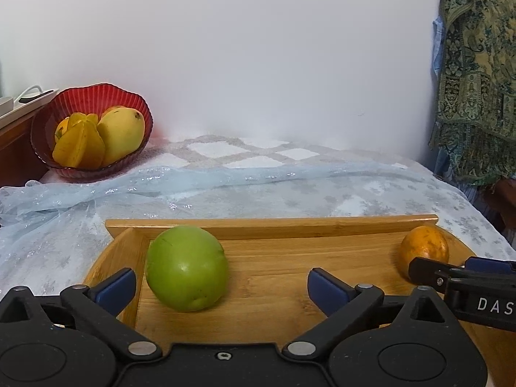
To drag the starfruit toward the centre of the photo, which way should it be pulled, left or right?
(a) left (b) right
-> (b)
To push the green apple toward the starfruit, should I put my hand on the left or right side of the green apple, as seen from the camera?
(a) right (b) left
-> (a)
If the green apple and the starfruit were lined up directly in front of the lens without changing how far each is from it, which would be at least partly hidden, the green apple or the starfruit?
(a) the green apple (b) the starfruit
-> (b)
With 12 o'clock as straight ahead, which is closer to the direction of the red bowl at pixel (43, 127) for a viewer at the camera looking where it looks: 9 o'clock or 3 o'clock?
(a) 9 o'clock (b) 3 o'clock
-> (a)
